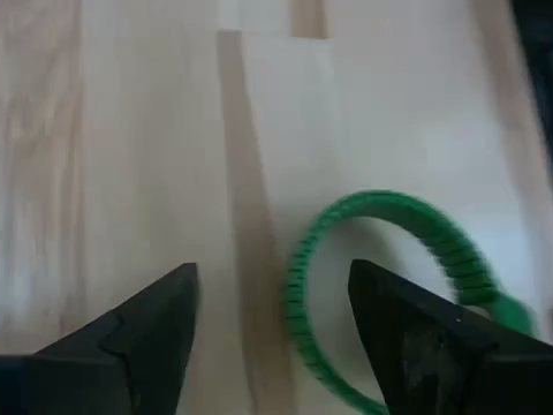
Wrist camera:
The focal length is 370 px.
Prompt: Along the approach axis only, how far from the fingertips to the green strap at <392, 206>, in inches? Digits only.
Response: 0.5

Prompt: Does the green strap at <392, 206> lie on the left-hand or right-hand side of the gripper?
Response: right

